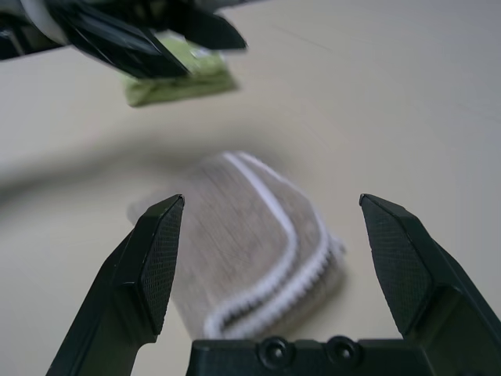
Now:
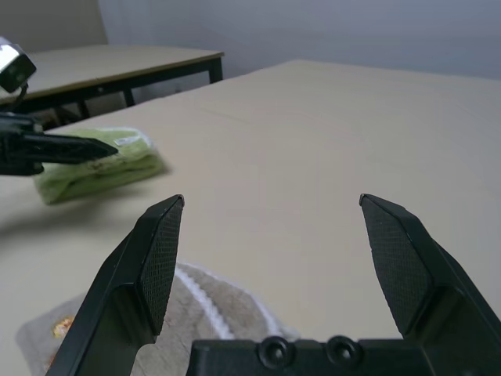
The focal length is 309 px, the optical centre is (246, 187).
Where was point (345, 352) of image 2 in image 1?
on the gripper
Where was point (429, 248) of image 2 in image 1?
on the gripper
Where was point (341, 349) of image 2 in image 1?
on the gripper
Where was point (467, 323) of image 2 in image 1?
on the gripper
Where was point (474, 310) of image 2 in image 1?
on the gripper
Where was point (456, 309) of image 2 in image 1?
on the gripper
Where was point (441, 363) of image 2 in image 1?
on the gripper
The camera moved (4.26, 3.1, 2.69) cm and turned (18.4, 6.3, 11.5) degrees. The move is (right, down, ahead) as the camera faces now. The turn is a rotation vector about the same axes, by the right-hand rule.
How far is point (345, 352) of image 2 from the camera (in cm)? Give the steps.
Same point in image 1: it moves with the camera, so can't triangulate
Estimated depth ≈ 6.1 cm
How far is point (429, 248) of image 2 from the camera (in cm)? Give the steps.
Same point in image 1: it moves with the camera, so can't triangulate
Estimated depth ≈ 8.5 cm
